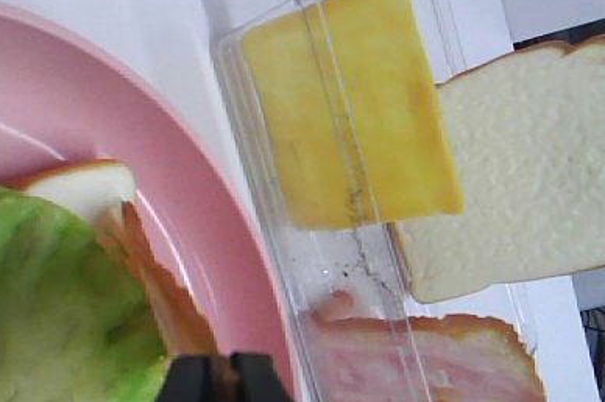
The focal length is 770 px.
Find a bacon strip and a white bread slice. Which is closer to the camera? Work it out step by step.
Bacon strip: at (487, 390), depth: about 26.1 cm
White bread slice: at (573, 139), depth: about 33.6 cm
Comparison: 26.1 < 33.6
Closer: bacon strip
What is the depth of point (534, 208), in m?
0.347
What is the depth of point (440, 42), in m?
0.369
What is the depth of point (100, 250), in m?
0.190
